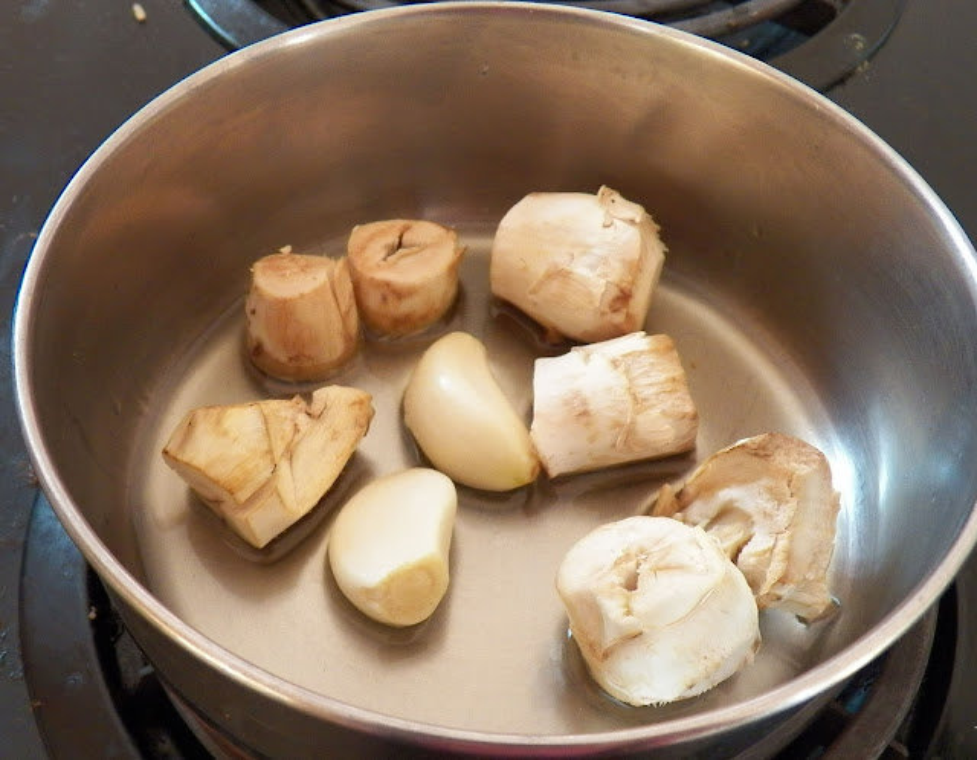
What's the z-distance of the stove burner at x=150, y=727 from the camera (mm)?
Measured from the camera, the stove burner at x=150, y=727 is 313 millimeters away.
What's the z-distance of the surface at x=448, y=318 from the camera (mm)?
Measured from the camera, the surface at x=448, y=318 is 385 millimeters away.
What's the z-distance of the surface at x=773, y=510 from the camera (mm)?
Measured from the camera, the surface at x=773, y=510 is 331 millimeters away.
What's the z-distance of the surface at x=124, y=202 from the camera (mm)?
Measured from the camera, the surface at x=124, y=202 is 345 millimeters away.
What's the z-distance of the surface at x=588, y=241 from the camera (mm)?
Measured from the camera, the surface at x=588, y=241 is 365 millimeters away.
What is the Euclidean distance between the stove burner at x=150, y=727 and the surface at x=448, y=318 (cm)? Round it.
Measured point to point, the stove burner at x=150, y=727 and the surface at x=448, y=318 are 12 centimeters apart.
